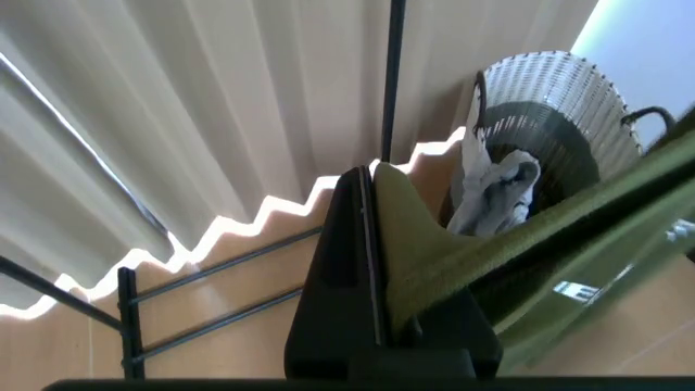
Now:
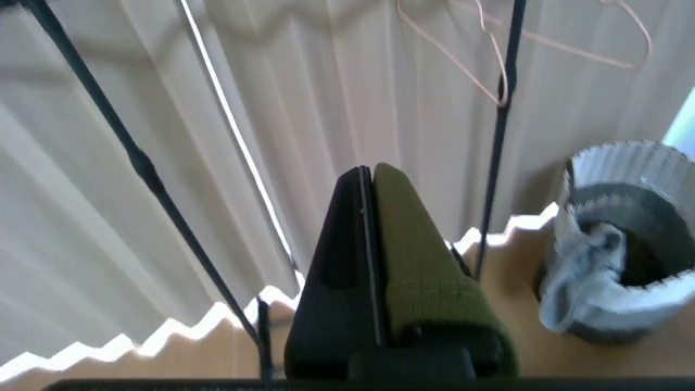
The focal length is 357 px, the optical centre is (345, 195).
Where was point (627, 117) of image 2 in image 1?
[538, 25]
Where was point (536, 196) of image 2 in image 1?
[443, 119]
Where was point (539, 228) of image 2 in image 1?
[445, 153]
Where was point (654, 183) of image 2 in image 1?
[561, 100]
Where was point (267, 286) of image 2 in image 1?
[132, 249]
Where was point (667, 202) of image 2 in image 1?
[572, 122]
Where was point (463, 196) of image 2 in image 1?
[362, 123]
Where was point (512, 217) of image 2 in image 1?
[417, 145]
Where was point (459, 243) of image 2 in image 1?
hidden
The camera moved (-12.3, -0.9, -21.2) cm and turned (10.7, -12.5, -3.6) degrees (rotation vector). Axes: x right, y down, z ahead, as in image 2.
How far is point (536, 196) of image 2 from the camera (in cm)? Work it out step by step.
Match in image 1: (443, 119)
Lens distortion: small
With the camera's turn undone = (443, 119) rotated by (-10.7, 12.5, 3.6) degrees = (533, 193)
Disparity in x = 533 − 536 = -3 px, too small to triangulate
Depth by eye ≈ 128.3 cm
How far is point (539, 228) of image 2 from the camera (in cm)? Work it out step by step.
Match in image 1: (445, 153)
Lens distortion: small
With the camera's turn undone = (445, 153) rotated by (-10.7, 12.5, 3.6) degrees = (536, 229)
Disparity in x = 536 − 539 = -3 px, too small to triangulate
Depth by eye ≈ 136.8 cm
